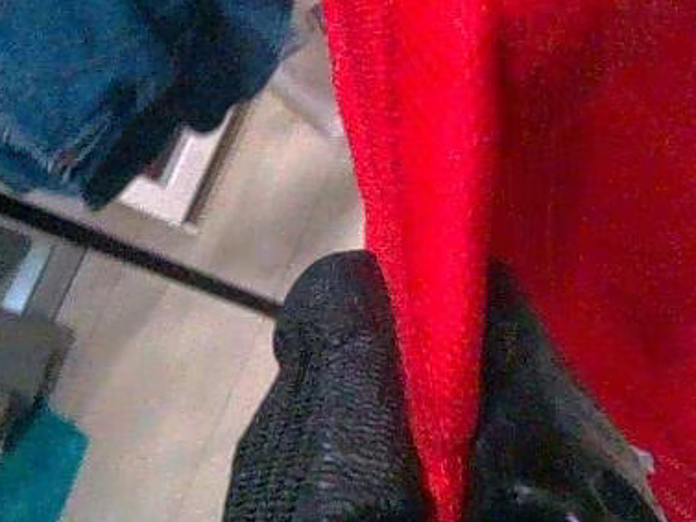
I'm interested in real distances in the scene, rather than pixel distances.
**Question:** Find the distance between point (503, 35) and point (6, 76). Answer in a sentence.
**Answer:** The direct distance between point (503, 35) and point (6, 76) works out to 62.0 cm.

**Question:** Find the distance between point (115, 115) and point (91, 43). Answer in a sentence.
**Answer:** The direct distance between point (115, 115) and point (91, 43) works out to 6.4 cm.

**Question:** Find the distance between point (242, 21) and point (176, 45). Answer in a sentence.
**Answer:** The direct distance between point (242, 21) and point (176, 45) works out to 6.7 cm.

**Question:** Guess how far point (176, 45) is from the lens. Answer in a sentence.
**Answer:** Along the camera's viewing axis, point (176, 45) is 66.1 cm out.

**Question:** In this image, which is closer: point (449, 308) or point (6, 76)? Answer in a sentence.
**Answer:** Between point (6, 76) and point (449, 308), the nearer to the camera turns out to be point (449, 308).

